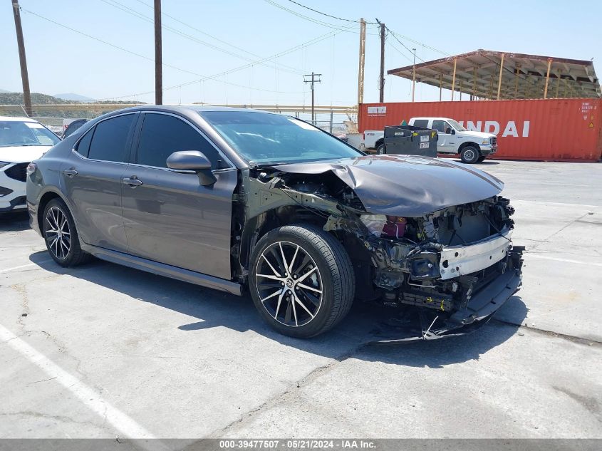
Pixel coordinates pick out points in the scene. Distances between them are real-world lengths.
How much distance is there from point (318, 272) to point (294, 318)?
0.45 meters

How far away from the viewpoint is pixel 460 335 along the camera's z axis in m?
3.32

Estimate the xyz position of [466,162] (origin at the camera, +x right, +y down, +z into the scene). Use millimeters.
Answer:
(7150, -2731, 20984)

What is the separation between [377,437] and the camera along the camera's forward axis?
2412mm

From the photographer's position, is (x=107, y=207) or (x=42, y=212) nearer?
(x=107, y=207)

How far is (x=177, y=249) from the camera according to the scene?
413 centimetres

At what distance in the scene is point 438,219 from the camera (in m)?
3.42

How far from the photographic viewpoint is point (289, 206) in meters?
3.60

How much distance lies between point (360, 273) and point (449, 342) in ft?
2.64

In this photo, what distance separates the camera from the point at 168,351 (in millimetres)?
3406

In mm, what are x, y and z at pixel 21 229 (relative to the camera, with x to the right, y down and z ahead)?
(-4510, 69, 7867)

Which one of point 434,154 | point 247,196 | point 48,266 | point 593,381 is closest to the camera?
point 593,381

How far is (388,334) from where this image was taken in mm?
3535

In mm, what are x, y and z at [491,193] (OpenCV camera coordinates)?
(1483, -249, 3783)

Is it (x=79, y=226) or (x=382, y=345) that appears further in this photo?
(x=79, y=226)

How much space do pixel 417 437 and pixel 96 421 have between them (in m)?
1.68

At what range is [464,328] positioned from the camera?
3266mm

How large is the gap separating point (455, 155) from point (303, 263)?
2113 cm

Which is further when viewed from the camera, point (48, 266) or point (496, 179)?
point (48, 266)

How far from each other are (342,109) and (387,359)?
232 feet

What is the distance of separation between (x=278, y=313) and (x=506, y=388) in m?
1.61

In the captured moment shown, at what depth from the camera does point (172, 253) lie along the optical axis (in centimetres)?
419

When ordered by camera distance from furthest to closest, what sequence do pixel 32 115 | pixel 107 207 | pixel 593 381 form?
pixel 32 115 > pixel 107 207 > pixel 593 381
